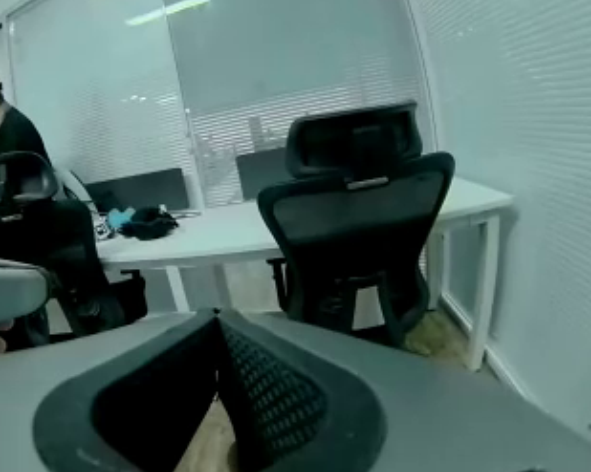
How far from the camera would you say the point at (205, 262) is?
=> about 100.3 cm
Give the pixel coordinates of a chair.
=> (362, 213)
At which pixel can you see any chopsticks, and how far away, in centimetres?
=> I can't spot any chopsticks.
